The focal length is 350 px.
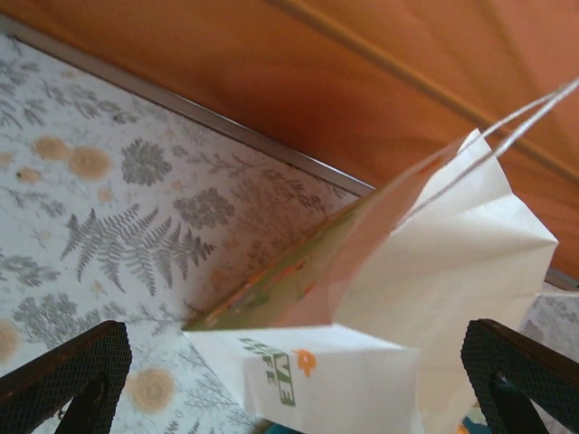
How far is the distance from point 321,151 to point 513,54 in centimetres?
26.7

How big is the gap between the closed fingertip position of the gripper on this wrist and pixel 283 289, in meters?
0.150

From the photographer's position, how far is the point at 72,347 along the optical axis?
0.075 m

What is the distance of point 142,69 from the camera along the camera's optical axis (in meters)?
0.456

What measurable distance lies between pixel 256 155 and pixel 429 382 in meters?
0.360

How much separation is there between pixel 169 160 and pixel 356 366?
1.094 feet

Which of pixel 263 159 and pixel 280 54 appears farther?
pixel 263 159

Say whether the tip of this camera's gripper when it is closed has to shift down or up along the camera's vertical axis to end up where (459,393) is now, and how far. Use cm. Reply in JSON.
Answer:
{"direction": "down", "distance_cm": 7.2}

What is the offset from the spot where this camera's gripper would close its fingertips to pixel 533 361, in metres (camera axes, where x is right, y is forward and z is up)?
(0.046, -0.027, 0.004)

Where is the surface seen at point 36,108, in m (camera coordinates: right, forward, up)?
(-0.279, 0.385, 0.119)

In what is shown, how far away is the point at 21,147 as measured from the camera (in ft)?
1.198

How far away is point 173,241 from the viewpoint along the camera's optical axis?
1.320 feet

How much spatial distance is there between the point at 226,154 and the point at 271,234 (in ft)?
0.407

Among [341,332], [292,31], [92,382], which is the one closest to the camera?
[92,382]

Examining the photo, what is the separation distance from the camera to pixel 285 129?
1.688ft

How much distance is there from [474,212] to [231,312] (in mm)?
210

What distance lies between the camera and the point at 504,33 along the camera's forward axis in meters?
0.349

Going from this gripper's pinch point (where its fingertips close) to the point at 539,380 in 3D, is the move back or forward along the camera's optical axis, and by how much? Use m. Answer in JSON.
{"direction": "back", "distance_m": 0.028}

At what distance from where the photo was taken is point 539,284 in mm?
248

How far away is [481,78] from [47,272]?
1.646ft

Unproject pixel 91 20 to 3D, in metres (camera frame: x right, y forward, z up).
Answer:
(-0.234, 0.412, 0.231)

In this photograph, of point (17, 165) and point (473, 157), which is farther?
point (17, 165)

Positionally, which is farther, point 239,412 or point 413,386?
point 239,412

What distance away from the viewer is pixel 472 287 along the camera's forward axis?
0.893 ft

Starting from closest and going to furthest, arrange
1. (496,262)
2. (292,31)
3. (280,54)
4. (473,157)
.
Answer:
(473,157), (496,262), (292,31), (280,54)

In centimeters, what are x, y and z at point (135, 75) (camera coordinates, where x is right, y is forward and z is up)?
(-20.4, 46.1, 18.5)

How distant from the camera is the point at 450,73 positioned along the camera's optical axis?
1.302 feet
